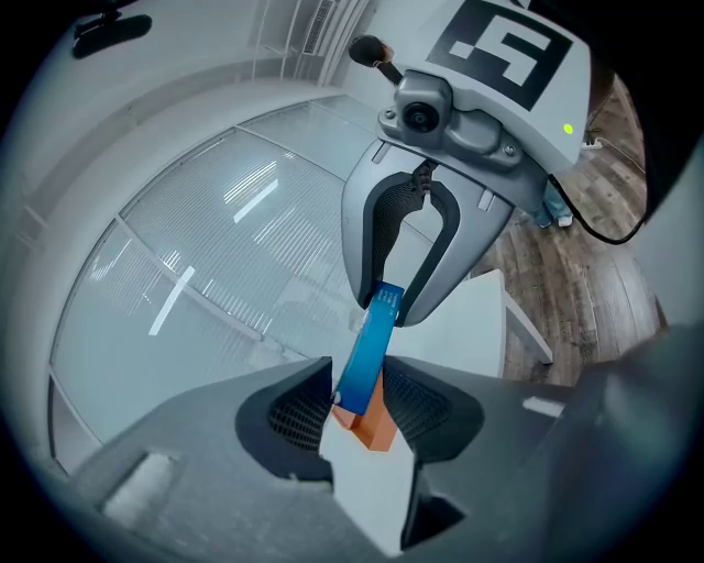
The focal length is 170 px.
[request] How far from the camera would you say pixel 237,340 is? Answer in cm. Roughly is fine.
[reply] Maybe 58 centimeters.
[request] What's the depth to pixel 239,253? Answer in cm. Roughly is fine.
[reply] Somewhere near 68 centimeters.
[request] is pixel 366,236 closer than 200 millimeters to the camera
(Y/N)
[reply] Y
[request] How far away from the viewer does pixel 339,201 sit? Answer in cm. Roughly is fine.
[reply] 101 centimeters.
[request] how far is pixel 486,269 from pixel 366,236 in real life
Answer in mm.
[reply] Roughly 1553 millimeters in a straight line.
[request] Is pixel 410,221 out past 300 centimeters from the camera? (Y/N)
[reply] N
